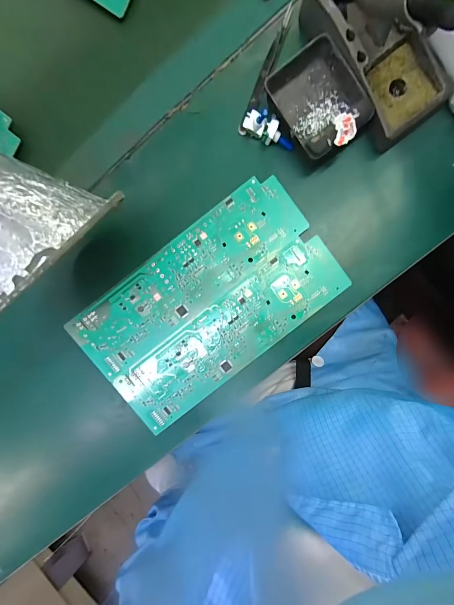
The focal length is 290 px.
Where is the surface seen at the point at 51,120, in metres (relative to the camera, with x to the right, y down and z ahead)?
(-0.194, -0.198, 0.391)

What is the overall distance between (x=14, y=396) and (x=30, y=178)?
566mm

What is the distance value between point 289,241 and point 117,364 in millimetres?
243

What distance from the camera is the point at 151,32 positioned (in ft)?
1.26

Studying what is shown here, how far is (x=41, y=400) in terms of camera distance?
0.67m

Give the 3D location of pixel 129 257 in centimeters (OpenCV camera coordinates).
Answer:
(-11.6, -4.9, 38.5)

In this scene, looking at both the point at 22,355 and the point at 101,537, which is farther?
the point at 101,537

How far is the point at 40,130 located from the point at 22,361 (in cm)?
44.3

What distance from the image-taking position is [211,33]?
372mm

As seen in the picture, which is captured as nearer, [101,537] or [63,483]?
[63,483]

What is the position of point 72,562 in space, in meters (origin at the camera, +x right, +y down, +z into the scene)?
(-0.615, 1.047, 1.077)

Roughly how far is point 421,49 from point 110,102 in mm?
333

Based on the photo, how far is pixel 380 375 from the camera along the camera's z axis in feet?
1.33

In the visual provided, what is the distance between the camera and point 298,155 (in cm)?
34.7

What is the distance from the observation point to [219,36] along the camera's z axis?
37.1 centimetres

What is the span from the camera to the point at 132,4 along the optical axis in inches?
15.22

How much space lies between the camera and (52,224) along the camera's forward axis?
0.747ft

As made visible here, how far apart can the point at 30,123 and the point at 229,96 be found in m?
0.23

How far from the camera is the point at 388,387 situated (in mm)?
390

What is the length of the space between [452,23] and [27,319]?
28.84 inches

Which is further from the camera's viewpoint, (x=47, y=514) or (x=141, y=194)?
(x=47, y=514)

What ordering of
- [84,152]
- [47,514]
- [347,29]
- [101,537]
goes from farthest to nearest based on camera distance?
[101,537], [47,514], [84,152], [347,29]

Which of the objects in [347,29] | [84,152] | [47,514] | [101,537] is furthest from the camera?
[101,537]
